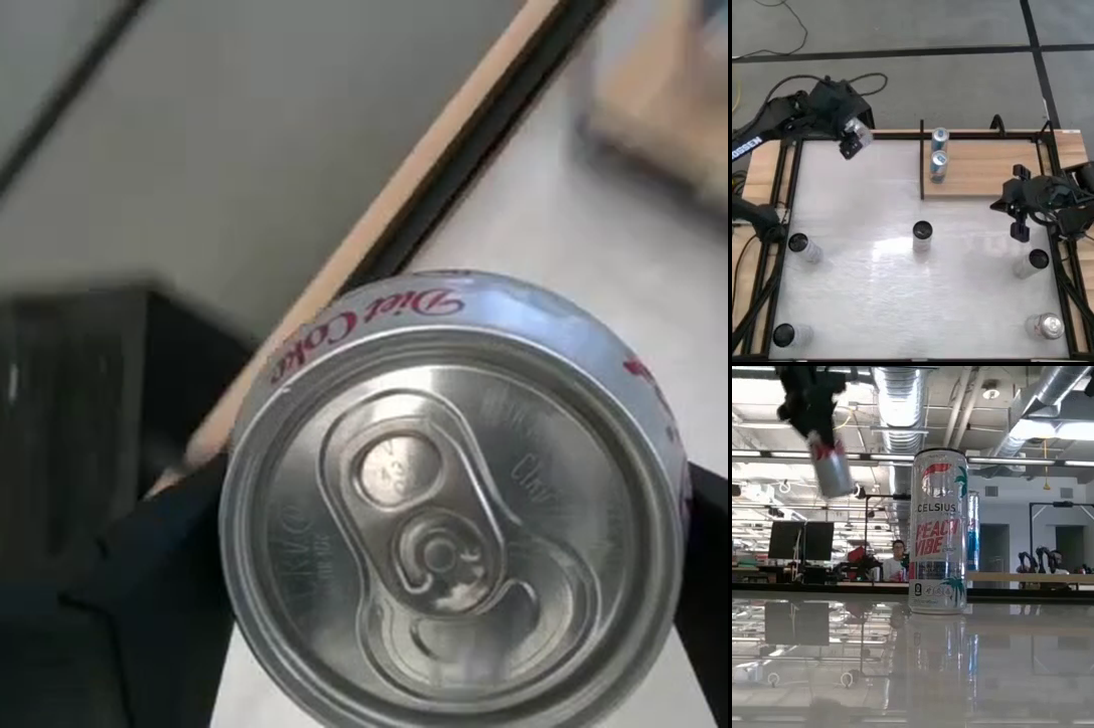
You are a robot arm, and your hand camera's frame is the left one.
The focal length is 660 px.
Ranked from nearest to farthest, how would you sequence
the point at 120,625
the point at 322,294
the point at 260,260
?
the point at 120,625
the point at 322,294
the point at 260,260

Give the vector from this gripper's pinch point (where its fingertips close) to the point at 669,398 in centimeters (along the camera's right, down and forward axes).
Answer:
(15.6, 0.0, 24.8)

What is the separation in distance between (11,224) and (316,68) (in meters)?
0.779

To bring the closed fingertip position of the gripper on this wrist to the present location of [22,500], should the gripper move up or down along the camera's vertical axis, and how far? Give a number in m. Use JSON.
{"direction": "down", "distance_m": 0.120}

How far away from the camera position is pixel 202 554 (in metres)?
0.082

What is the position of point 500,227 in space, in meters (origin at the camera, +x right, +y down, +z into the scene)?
(0.085, -0.085, 0.406)

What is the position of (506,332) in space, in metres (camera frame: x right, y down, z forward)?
(0.018, -0.004, 0.083)

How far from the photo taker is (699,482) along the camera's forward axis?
9.0 centimetres

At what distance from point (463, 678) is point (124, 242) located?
147.2 centimetres

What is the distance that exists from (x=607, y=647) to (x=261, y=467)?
0.051m

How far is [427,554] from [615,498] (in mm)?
25

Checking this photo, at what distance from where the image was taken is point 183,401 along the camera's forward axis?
0.726 metres

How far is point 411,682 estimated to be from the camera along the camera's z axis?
87 mm

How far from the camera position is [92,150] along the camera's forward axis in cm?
150.8

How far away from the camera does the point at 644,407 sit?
8.5cm

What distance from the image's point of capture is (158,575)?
70 mm

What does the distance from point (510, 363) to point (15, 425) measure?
741 millimetres

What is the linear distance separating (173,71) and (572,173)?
4.459 feet

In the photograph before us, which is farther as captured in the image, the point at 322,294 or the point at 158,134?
the point at 158,134

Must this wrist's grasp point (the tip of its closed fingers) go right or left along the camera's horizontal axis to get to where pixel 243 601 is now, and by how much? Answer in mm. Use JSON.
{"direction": "left", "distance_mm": 30}

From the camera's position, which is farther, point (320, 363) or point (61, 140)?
point (61, 140)

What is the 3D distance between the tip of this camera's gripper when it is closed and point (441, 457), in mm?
25

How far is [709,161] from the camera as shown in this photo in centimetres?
33.6

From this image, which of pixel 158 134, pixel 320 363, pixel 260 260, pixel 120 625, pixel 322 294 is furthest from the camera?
pixel 158 134

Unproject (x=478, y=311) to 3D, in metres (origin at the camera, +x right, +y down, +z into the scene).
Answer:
(0.015, -0.007, 0.086)

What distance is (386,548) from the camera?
0.087 m

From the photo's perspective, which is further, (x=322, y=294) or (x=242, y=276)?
(x=242, y=276)
